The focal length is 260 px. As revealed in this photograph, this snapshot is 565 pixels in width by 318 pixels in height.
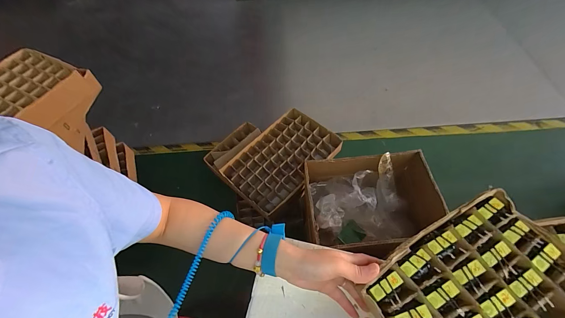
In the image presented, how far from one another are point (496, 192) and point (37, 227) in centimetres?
51.5

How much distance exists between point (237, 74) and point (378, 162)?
111.8cm

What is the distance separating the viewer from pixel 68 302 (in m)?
0.193

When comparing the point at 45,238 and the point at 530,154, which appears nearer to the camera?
the point at 45,238

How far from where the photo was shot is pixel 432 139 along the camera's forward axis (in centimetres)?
125.5

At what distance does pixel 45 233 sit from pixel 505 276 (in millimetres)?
477

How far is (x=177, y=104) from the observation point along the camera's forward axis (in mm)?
1596

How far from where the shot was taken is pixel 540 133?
125.0 centimetres

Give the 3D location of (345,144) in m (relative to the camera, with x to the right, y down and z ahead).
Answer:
(0.317, -0.074, 1.293)

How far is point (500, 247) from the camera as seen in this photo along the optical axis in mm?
344

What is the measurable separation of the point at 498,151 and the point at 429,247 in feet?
3.836

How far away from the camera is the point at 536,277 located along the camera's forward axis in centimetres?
32.5

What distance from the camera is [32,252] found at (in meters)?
0.173

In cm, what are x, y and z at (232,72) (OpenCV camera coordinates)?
(-30.5, -52.8, 156.9)

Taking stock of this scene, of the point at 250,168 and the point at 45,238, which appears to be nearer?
the point at 45,238

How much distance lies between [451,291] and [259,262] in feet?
0.800

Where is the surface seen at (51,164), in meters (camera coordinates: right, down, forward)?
(-0.161, 0.004, 0.180)

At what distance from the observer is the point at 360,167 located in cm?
75.4

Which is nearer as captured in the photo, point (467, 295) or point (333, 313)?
point (467, 295)

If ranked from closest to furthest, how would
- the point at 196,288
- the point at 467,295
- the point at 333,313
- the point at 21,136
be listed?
the point at 21,136, the point at 467,295, the point at 333,313, the point at 196,288

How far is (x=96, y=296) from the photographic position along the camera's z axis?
21.0cm

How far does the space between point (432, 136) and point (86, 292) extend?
1.405 metres

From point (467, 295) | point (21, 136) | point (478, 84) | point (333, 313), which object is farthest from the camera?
point (478, 84)
